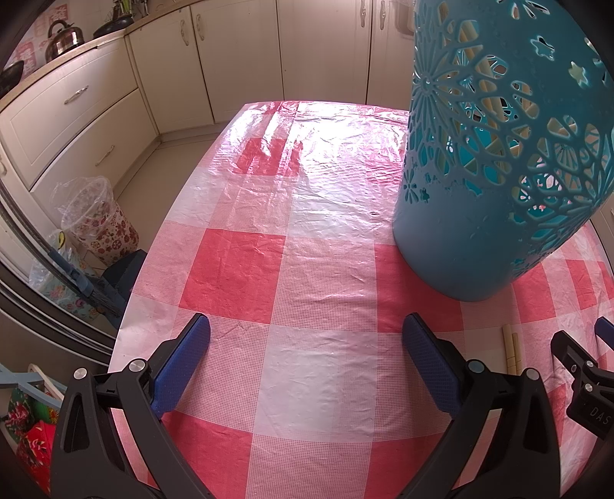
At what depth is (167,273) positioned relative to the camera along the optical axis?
125 mm

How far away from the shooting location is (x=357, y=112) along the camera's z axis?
0.24m

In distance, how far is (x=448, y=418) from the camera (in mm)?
78

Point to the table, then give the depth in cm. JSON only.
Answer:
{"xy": [268, 268], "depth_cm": 13.0}

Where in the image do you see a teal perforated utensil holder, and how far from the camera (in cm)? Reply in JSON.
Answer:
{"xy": [480, 215], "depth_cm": 7.1}

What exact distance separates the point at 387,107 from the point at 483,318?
106.2 centimetres

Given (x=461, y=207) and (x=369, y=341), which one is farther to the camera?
(x=369, y=341)

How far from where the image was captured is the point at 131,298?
0.11 meters

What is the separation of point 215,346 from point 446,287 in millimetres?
126

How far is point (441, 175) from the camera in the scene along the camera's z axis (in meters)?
0.08

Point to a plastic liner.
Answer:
[99, 222]

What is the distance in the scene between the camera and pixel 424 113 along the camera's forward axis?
0.07m

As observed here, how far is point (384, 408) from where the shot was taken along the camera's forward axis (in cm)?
8.6

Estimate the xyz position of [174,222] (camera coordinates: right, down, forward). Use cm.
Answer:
(-9.0, -1.9, 14.5)

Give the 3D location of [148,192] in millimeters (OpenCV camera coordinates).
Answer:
(-685, -249, 849)

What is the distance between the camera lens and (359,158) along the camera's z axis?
0.19 meters

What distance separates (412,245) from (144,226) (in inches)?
36.19

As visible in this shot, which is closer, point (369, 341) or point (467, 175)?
point (467, 175)

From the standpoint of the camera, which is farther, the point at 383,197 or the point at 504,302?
the point at 383,197

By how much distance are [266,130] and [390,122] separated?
0.14 m
